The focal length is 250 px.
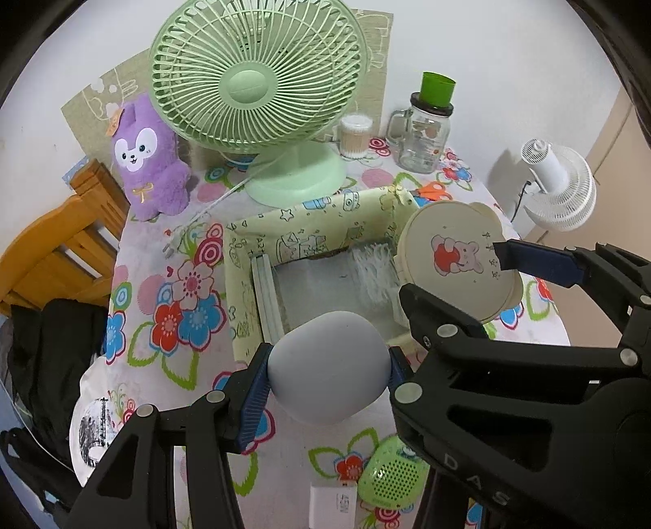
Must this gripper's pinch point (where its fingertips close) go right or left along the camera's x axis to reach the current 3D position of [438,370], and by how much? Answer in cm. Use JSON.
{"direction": "right", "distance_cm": 3.3}

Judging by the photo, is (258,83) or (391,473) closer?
(258,83)

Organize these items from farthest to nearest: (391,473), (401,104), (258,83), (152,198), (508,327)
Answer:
1. (401,104)
2. (152,198)
3. (508,327)
4. (391,473)
5. (258,83)

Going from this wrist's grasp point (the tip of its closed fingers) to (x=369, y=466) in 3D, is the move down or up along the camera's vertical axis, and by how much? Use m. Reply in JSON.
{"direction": "down", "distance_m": 0.153}

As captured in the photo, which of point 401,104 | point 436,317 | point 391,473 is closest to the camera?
point 436,317

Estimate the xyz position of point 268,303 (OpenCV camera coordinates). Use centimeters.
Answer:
(-5.9, 2.0, 24.2)

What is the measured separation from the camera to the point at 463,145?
527 mm

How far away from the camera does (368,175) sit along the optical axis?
39.7cm

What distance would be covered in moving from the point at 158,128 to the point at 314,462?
488 mm

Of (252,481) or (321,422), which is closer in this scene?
(321,422)

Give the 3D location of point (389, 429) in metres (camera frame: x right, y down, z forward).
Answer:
(0.066, 0.156, 0.230)

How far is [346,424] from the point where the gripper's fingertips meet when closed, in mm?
154

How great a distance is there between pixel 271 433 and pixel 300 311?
0.142 meters

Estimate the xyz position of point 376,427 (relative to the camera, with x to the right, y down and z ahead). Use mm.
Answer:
(52, 153, 231)

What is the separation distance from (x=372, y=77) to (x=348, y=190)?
0.239m

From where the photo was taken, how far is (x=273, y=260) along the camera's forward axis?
11.22 inches

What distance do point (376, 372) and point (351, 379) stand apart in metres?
0.010

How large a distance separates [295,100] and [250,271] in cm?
18.0

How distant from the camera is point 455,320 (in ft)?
0.263

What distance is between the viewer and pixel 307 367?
9.5cm

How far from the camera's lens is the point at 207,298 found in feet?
0.975

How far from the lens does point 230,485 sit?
4.4 cm

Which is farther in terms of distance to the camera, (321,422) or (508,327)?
(508,327)

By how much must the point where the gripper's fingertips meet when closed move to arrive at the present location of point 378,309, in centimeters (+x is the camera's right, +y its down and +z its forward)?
(5.7, -0.6, 14.6)

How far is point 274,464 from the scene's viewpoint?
21.2cm

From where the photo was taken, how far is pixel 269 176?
0.366m

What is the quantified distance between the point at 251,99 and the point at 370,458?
0.368m
